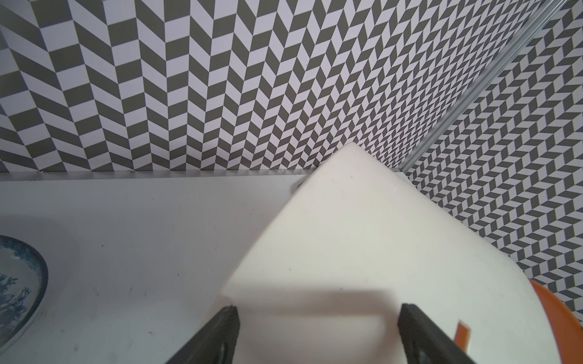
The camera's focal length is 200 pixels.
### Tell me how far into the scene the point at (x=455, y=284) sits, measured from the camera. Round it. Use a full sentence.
The distance from the camera to the point at (x=455, y=284) comes out to 13 cm.

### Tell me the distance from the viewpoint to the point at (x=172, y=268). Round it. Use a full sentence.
The range from the camera to the point at (x=172, y=268) is 28 cm.

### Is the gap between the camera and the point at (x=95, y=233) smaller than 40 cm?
yep

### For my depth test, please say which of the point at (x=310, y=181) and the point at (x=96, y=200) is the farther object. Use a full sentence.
Of the pair the point at (x=310, y=181) and the point at (x=96, y=200), the one farther out is the point at (x=96, y=200).

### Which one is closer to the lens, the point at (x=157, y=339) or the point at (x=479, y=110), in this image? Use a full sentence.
Of the point at (x=157, y=339) and the point at (x=479, y=110), the shallower in depth is the point at (x=157, y=339).

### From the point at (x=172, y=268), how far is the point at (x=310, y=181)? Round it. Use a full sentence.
Going straight from the point at (x=172, y=268) to the point at (x=310, y=181) covers 26 cm.

